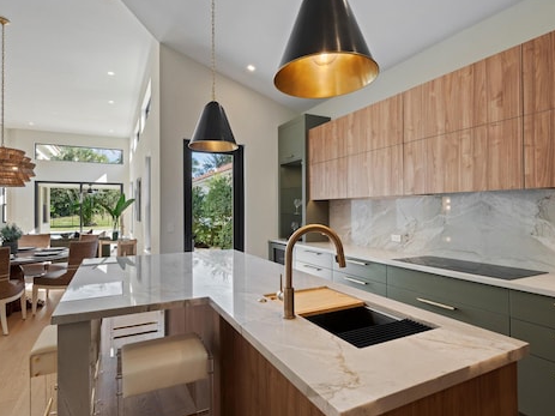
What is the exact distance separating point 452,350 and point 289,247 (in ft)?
1.87

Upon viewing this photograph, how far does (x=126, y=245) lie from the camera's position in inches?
201

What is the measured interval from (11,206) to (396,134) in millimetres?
10101

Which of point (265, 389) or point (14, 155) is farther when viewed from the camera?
point (14, 155)

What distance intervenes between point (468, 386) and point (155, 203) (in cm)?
389

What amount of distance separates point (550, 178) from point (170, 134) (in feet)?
11.8

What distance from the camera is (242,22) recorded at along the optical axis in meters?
3.20

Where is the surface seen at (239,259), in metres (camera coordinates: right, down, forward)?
(-0.32, 0.41, 2.48)

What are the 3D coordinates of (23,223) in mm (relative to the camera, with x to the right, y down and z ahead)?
(-7232, 443, 8320)

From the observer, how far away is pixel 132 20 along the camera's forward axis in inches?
150

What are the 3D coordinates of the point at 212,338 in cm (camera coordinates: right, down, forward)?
(-38, 75, 178)

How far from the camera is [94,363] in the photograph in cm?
183

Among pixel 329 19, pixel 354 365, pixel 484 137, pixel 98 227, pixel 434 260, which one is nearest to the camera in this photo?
pixel 354 365

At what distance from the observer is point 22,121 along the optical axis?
25.3 feet

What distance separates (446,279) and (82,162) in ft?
33.0

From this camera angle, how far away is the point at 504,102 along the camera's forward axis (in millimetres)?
2222

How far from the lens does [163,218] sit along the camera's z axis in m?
3.84

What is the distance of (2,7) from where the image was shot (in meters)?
3.43

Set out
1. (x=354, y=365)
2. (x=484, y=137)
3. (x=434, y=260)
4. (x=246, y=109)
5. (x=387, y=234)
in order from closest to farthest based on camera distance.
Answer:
1. (x=354, y=365)
2. (x=484, y=137)
3. (x=434, y=260)
4. (x=387, y=234)
5. (x=246, y=109)

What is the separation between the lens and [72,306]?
50.8 inches

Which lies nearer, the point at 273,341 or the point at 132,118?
the point at 273,341

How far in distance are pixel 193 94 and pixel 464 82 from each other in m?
3.01

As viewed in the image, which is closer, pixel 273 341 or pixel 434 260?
pixel 273 341
